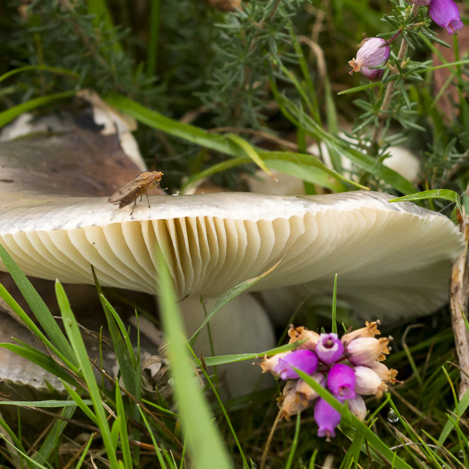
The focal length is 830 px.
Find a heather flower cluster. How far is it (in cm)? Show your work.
Location: (333, 373)
Edge pixels: (285, 385), (389, 351)
Size in the image = √((389 - 285)² + (385 - 351)²) = 109 px
Physical size ≈ 1.6 cm
Distance = focal length · physical size / size in the image = 830 · 1.6 / 109 = 12.2 cm
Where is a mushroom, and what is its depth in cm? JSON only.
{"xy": [188, 234], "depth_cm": 13.4}
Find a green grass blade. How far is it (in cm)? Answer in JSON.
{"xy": [6, 259], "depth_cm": 12.9}
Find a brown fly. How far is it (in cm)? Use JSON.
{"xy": [135, 189], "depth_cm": 12.7}
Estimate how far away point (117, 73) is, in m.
0.191
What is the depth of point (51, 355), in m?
0.134
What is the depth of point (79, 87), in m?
0.190
